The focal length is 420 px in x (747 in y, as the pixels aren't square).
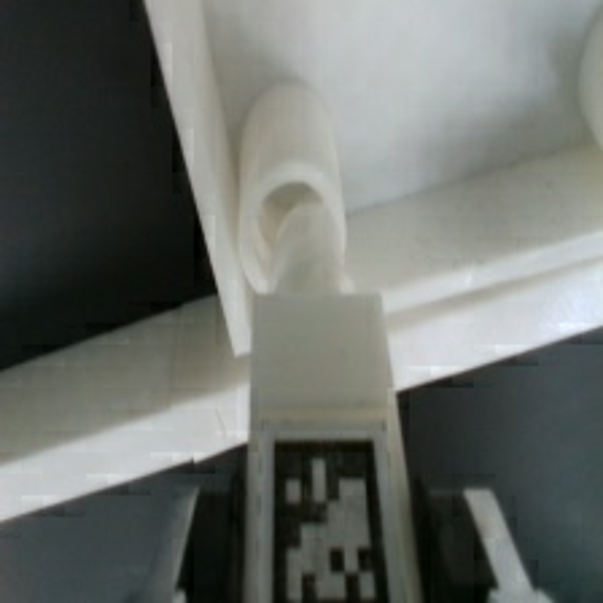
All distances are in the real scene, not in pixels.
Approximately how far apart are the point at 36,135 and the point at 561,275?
180 mm

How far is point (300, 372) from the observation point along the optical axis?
8.2 centimetres

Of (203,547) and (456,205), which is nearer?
(203,547)

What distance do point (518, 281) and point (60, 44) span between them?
0.509 ft

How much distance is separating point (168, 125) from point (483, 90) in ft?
0.355

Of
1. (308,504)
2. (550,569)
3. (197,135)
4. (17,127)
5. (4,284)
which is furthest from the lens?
(550,569)

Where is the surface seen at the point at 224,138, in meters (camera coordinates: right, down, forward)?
(-0.027, -0.029, 0.140)

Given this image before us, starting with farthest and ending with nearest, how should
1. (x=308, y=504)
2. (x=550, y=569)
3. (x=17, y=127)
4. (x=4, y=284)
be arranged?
(x=550, y=569), (x=4, y=284), (x=17, y=127), (x=308, y=504)

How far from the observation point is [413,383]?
0.165 metres

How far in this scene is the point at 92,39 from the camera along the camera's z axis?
13.1cm

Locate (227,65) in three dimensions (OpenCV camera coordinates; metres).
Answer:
(-0.025, -0.042, 0.138)

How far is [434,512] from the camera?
0.077m

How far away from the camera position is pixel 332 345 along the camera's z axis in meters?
0.084

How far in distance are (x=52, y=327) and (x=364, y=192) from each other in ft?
0.433

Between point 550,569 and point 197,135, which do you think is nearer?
point 197,135

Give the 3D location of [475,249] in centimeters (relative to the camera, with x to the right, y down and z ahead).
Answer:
(5.9, -0.9, 14.7)

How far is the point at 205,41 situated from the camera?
131 mm

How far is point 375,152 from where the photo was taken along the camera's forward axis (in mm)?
155

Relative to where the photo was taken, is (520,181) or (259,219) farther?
(520,181)

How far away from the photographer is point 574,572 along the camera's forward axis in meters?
0.315

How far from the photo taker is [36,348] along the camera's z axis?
0.181m

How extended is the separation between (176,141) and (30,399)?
0.089 m

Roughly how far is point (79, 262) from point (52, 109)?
38 millimetres
